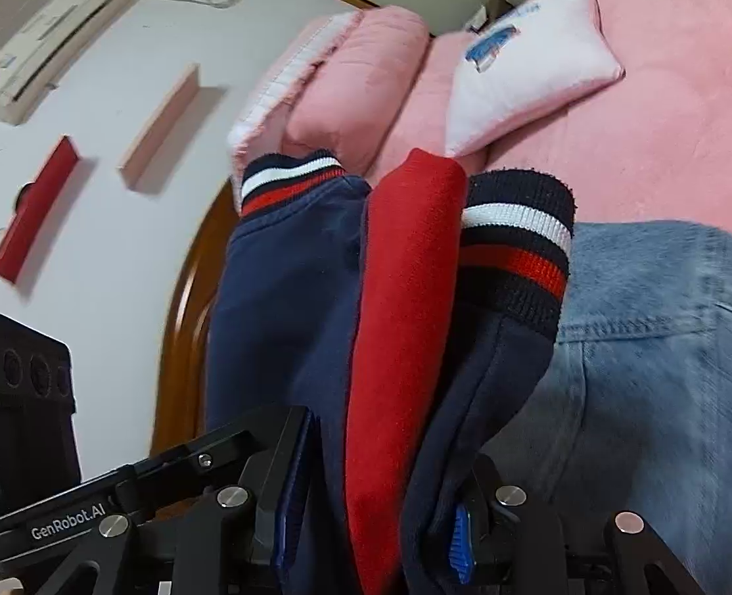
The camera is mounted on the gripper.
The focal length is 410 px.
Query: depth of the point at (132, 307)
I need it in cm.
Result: It's about 137.8 cm away.
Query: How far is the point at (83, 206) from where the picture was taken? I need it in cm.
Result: The point at (83, 206) sits about 136.3 cm away.
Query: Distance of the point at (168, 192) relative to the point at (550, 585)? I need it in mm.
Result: It comes to 1762 mm.
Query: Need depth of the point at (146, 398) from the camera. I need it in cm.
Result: About 132.8 cm.
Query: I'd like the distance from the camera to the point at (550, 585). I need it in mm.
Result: Somewhere near 50 mm.
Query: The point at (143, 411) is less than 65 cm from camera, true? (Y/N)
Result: N.
